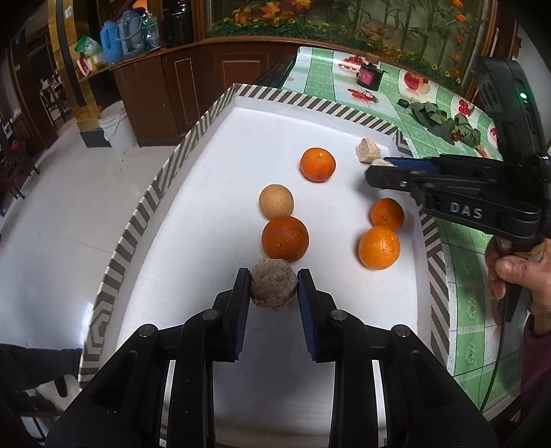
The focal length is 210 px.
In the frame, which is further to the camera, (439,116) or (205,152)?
(439,116)

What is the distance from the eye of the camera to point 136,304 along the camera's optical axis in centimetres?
11.6

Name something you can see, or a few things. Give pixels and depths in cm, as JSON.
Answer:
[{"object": "white tray", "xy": [241, 145], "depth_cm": 20.8}, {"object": "beige chunk", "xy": [367, 151], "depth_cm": 20.5}, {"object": "tan round fruit", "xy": [276, 201], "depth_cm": 15.0}]

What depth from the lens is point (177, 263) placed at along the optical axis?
0.448 ft

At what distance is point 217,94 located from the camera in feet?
3.827

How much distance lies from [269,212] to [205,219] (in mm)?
49

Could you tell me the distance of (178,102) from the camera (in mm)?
1107

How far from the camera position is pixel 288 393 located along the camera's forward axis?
10.3 cm

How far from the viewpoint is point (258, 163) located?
0.197 meters

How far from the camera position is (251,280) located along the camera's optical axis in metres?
0.113

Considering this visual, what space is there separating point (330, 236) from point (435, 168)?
0.377 ft

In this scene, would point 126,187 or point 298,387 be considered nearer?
point 298,387

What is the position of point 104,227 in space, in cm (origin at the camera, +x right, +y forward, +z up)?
(-100.4, 97.2, -1.1)

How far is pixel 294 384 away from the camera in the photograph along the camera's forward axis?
0.349 ft

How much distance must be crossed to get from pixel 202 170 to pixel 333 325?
16.6 centimetres

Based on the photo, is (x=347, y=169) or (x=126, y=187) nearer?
(x=347, y=169)

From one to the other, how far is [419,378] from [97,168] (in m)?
1.945

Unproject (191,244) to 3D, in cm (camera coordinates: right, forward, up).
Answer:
(-5.9, 14.6, -1.4)
